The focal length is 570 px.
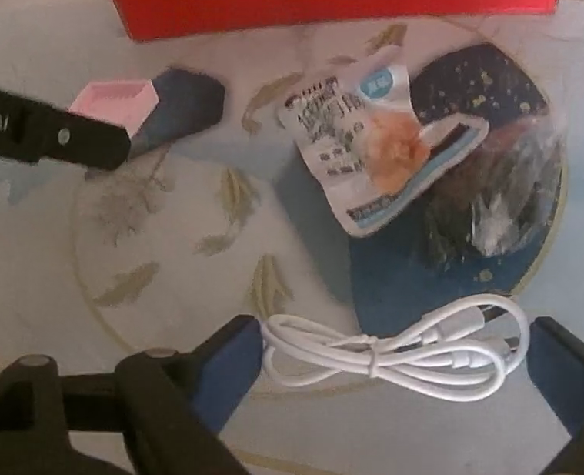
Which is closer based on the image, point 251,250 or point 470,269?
point 470,269

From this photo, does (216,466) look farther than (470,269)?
No

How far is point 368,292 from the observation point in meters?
0.221

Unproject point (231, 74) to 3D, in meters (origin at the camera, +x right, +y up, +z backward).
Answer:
(-0.037, 0.094, -0.325)

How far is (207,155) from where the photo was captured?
0.289 m

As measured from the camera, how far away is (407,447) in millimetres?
183

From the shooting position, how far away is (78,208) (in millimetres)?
290

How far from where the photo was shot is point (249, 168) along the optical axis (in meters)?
0.276

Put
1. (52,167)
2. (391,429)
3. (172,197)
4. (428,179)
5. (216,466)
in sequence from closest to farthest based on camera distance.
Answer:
(216,466) < (391,429) < (428,179) < (172,197) < (52,167)

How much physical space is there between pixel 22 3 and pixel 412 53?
1.302 ft

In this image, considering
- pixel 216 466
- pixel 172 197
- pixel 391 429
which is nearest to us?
pixel 216 466

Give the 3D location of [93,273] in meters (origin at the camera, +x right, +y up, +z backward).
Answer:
(-0.095, -0.018, -0.261)

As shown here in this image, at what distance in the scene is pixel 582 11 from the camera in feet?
0.960

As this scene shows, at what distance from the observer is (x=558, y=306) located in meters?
0.197

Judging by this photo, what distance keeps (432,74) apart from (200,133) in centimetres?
12.7

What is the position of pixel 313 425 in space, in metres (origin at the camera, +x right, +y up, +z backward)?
(0.006, -0.066, -0.196)

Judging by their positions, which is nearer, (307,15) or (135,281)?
(135,281)

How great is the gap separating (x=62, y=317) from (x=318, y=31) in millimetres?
217

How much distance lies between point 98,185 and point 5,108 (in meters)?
0.154

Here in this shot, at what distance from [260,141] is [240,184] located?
0.093 feet

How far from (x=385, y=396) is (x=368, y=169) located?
0.317 feet

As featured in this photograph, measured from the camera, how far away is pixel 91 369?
0.754 ft

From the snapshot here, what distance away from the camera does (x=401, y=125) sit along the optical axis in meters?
0.247
